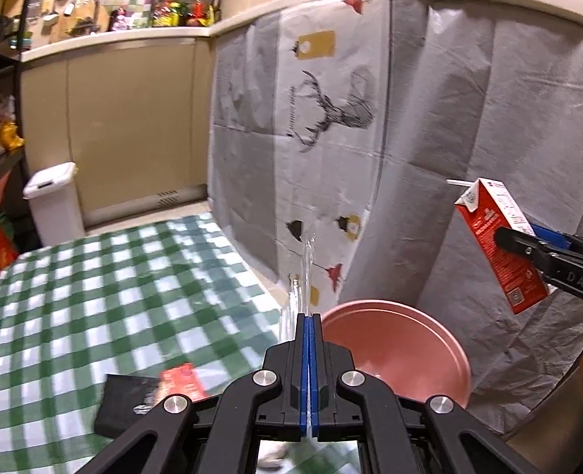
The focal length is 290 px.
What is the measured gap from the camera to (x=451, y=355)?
14.47 inches

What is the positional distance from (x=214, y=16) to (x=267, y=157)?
1.200 meters

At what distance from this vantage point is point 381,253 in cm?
45.5

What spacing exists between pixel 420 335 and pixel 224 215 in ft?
2.883

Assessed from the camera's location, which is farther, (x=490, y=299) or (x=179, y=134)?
(x=179, y=134)

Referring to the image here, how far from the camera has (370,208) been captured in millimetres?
536

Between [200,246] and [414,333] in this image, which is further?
[200,246]

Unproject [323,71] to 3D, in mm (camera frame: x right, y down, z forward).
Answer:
(61, -340, 512)

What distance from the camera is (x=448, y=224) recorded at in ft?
1.319

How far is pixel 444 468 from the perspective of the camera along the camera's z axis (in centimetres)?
4.1

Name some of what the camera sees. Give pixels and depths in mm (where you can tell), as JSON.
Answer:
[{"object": "thin clear plastic wrapper", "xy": [307, 273]}, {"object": "red packet", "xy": [184, 379], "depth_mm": 240}, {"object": "pink bin", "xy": [396, 346], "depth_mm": 463}, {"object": "carton", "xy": [509, 275], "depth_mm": 183}, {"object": "black packet", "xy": [126, 403], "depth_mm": 208}, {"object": "white bin", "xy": [52, 208]}]

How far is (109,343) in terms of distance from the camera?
0.932 ft

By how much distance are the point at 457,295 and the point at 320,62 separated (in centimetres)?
51.5

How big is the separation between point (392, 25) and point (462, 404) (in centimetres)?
59.4

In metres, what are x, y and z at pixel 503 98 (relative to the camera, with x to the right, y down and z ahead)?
(0.289, -0.199, 0.279)

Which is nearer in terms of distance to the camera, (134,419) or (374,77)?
(134,419)

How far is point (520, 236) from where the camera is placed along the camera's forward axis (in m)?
0.167

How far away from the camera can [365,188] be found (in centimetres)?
53.3
